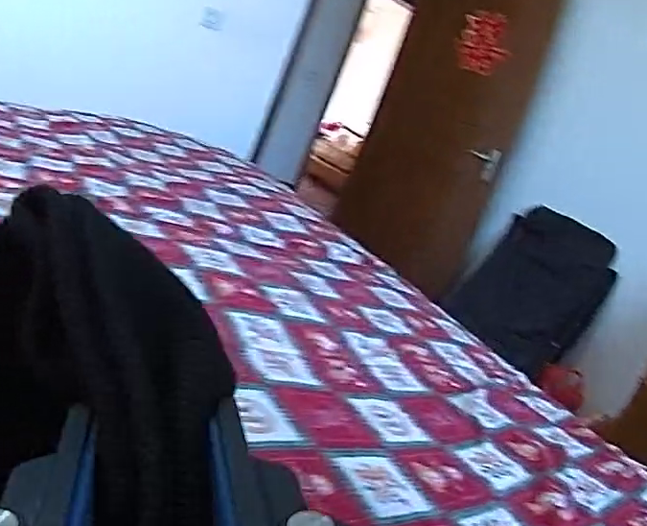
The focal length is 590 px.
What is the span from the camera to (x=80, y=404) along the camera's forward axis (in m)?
0.103

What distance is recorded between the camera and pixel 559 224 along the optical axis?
2493mm

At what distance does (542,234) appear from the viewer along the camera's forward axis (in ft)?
8.274

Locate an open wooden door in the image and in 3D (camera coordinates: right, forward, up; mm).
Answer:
(460,109), at (731, 2894, 760)

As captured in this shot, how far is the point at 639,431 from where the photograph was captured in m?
1.569

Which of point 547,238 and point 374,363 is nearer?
point 374,363

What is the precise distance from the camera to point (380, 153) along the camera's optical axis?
3300 millimetres

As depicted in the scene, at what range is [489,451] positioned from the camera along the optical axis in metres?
0.635

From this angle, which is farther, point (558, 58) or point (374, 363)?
point (558, 58)

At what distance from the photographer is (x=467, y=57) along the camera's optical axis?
2881mm

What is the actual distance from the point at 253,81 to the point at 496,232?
1.357 m

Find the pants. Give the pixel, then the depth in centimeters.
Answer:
[65,340], 10.9 centimeters

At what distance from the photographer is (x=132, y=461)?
9.7 centimetres

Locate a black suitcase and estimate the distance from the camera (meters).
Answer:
[546,292], 2.348 meters

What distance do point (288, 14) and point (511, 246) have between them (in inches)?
57.60

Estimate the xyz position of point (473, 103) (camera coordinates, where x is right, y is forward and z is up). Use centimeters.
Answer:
(79.1, 283.3, 78.0)

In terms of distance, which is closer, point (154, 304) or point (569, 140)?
point (154, 304)

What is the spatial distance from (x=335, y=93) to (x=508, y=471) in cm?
453.6

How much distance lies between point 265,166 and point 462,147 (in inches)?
85.32

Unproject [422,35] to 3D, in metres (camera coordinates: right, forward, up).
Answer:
(0.616, 3.138, 1.252)
